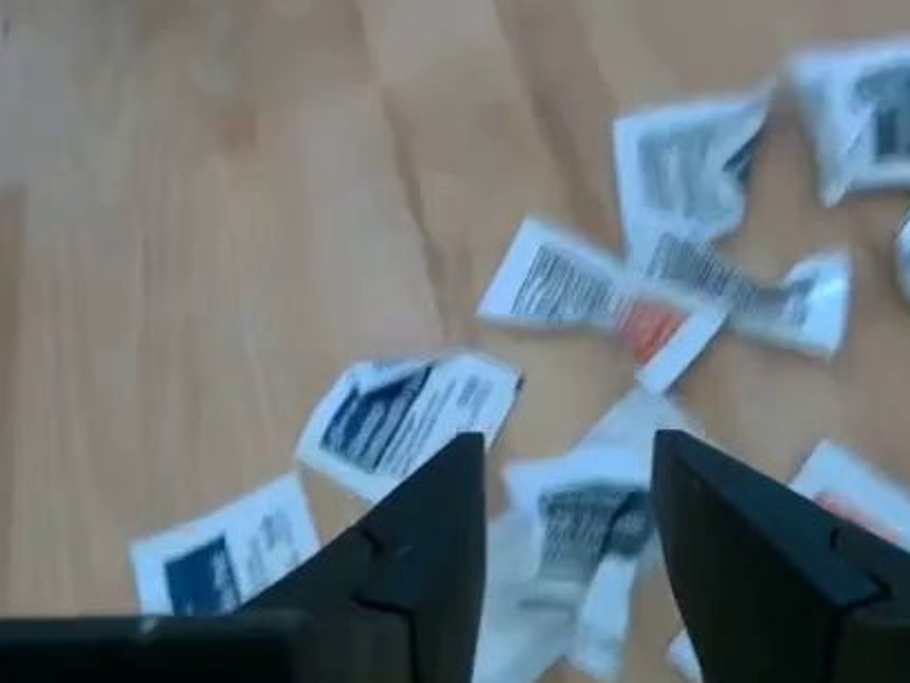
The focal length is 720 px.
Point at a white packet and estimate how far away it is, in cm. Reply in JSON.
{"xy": [564, 288], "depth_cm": 20.1}
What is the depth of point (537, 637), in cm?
16.9
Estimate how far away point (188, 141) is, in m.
0.26
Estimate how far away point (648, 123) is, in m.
0.22
